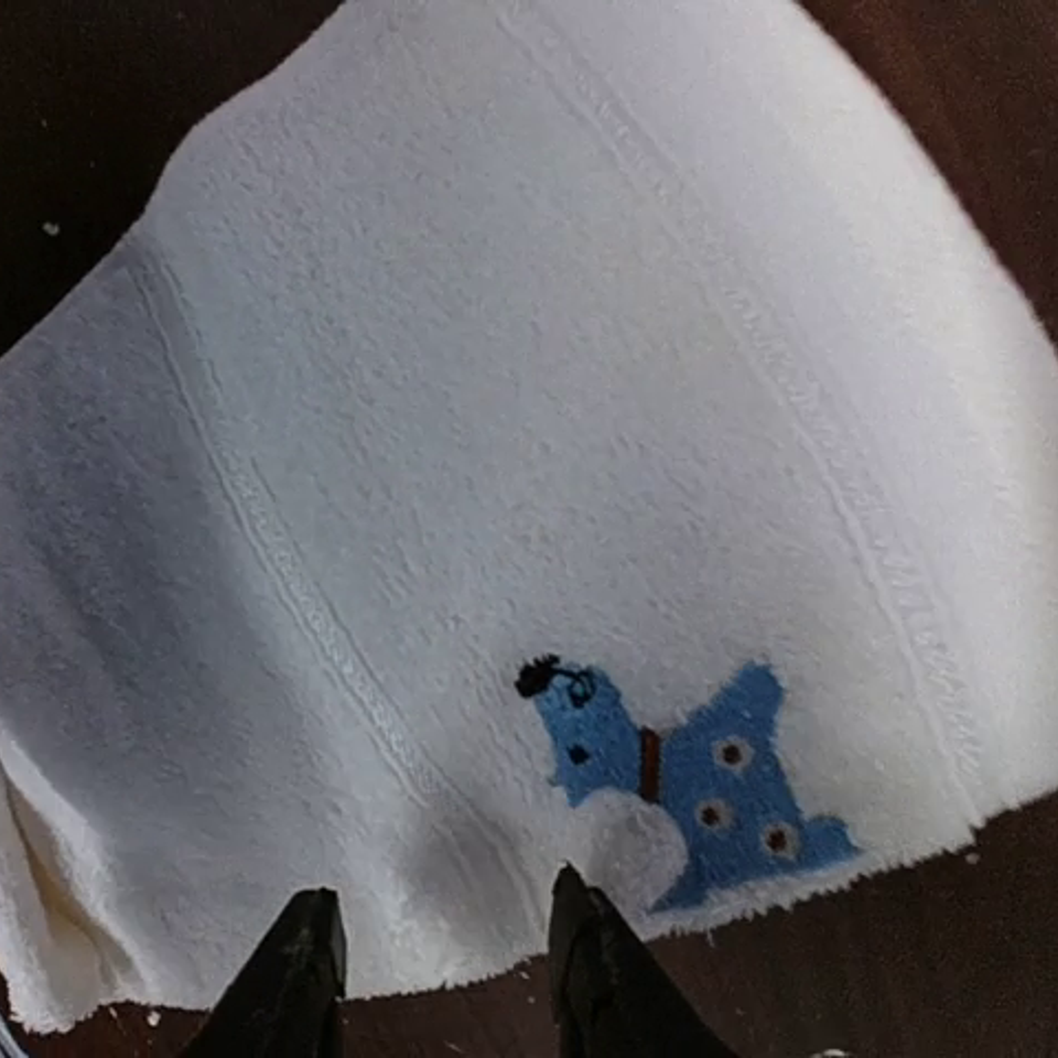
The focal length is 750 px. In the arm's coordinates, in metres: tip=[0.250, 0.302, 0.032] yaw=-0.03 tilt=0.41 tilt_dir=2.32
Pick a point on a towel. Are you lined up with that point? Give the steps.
Towel: pixel (549, 457)
Spot straight below the gripper: (490, 839)
Error right in the picture: about 0.009 m
Error up in the picture: about 0.062 m
Picture right, in the arm's axes = (cos(yaw), sin(yaw)) = (cos(-0.03), sin(-0.03)) = (1.000, -0.030)
Picture up, in the arm's axes = (-sin(yaw), cos(yaw)) = (0.030, 1.000)
Move = error right * picture right + error up * picture up = 0.009 * (1.000, -0.030) + 0.062 * (0.030, 1.000) = (0.011, 0.062) m
Target = tip + move = (0.250, 0.302) + (0.011, 0.062) = (0.261, 0.364) m
Distance to move = sqrt(0.011^2 + 0.062^2) = 0.063 m
Lined up (within 0.02 m)? 0.063 >= 0.02, so no
